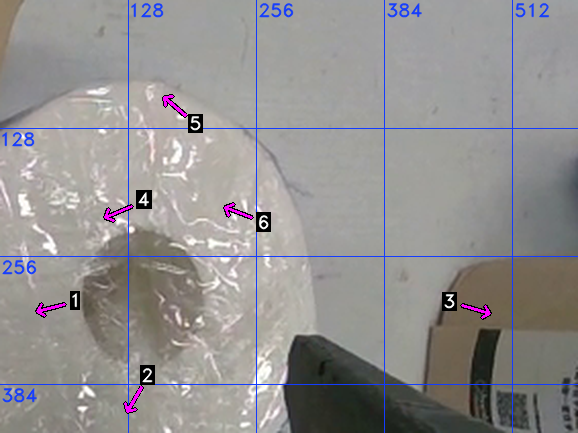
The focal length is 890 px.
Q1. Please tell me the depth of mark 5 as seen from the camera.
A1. 22.9 cm

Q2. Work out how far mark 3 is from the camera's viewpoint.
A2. 40.2 cm

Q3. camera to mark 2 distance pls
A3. 21.6 cm

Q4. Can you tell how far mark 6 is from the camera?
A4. 23.7 cm

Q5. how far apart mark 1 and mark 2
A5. 3.5 cm

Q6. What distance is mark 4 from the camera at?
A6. 21.6 cm

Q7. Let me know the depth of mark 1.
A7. 20.4 cm

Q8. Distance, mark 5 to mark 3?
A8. 21.9 cm

